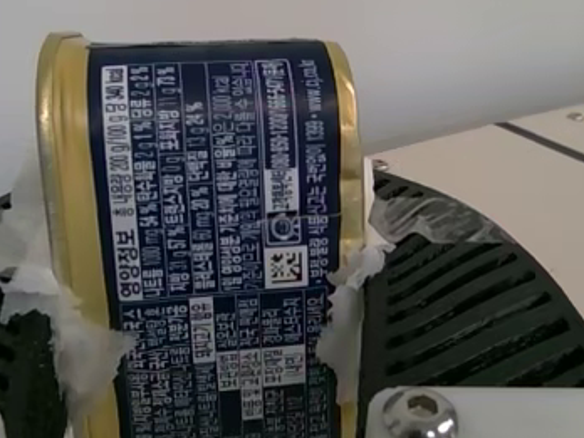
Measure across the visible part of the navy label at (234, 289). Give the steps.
True size ≈ 3.4 cm
Edges: (108, 294), (329, 287)
Apparent size = √((329 − 108)² + (294 − 287)²) = 221 px
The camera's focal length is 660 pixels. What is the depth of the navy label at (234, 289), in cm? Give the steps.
Depth = focal length × true size ÷ apparent size = 660 × 3.4 ÷ 221 = 10.2 cm
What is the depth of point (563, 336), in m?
0.084
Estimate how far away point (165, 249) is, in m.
0.097
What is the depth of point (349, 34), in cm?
45.1
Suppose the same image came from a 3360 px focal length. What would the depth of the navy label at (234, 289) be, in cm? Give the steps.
Depth = focal length × true size ÷ apparent size = 3360 × 3.4 ÷ 221 = 51.7 cm
